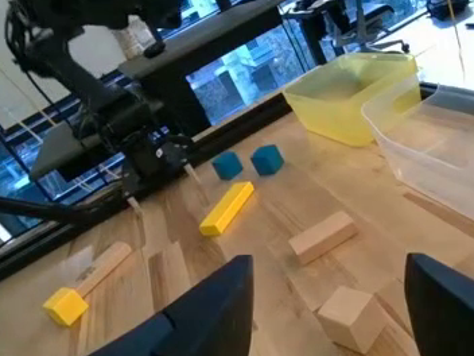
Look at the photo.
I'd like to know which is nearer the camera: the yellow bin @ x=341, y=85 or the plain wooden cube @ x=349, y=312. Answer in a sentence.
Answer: Out of the yellow bin @ x=341, y=85 and the plain wooden cube @ x=349, y=312, closest to the camera is the plain wooden cube.
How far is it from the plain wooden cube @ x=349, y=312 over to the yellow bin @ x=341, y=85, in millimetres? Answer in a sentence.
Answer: The estimated distance from the yellow bin @ x=341, y=85 to the plain wooden cube @ x=349, y=312 is 516 mm.
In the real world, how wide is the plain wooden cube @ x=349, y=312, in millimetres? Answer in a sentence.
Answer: The physical width of the plain wooden cube @ x=349, y=312 comes out to 40 mm.
